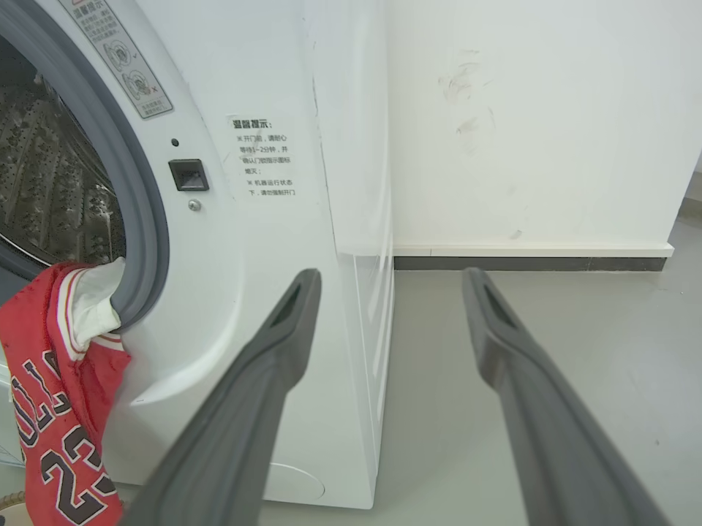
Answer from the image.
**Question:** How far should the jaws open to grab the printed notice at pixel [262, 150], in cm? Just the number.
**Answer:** 3.3

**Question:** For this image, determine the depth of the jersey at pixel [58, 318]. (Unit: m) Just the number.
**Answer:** 0.328

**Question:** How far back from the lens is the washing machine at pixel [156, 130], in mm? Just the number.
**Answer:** 230

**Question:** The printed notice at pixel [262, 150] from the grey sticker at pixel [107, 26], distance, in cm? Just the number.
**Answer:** 11.2

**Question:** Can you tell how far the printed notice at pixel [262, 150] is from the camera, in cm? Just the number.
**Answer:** 21.1

